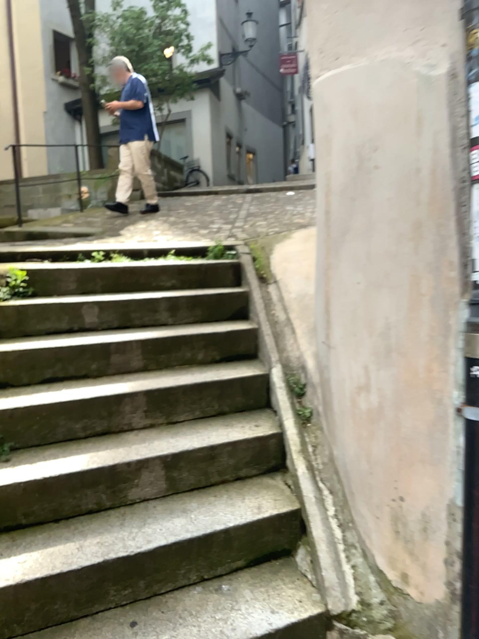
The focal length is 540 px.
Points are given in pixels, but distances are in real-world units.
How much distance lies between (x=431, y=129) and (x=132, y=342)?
1760mm

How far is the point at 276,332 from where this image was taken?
116 inches

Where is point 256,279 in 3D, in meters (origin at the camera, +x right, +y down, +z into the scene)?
(0.12, -0.21, 3.48)

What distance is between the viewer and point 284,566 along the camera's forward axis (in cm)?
195

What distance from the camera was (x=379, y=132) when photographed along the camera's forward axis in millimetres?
1736

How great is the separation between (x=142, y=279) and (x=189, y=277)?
1.02ft

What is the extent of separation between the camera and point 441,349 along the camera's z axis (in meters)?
1.59

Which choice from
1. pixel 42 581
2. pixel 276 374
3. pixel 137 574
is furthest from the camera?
pixel 276 374

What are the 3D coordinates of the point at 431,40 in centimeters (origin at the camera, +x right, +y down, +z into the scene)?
(59, -83, 163)

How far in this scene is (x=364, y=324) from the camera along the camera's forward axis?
70.1 inches

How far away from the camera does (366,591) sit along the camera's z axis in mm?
1755

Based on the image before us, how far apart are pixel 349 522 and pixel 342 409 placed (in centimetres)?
45

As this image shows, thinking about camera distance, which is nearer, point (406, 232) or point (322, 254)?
point (406, 232)

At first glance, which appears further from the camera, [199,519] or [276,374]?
[276,374]

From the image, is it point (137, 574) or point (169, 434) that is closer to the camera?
point (137, 574)

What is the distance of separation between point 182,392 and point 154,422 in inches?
7.3

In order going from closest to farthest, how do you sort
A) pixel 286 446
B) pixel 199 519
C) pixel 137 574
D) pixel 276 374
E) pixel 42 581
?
pixel 42 581 < pixel 137 574 < pixel 199 519 < pixel 286 446 < pixel 276 374

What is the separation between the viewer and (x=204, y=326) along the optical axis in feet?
9.77

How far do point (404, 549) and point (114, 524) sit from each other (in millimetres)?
990

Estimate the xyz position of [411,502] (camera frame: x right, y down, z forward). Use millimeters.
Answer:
(533, 582, 1653)

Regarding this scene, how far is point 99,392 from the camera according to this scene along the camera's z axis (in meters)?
2.37

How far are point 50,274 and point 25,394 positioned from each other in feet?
3.69

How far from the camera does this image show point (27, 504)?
192cm
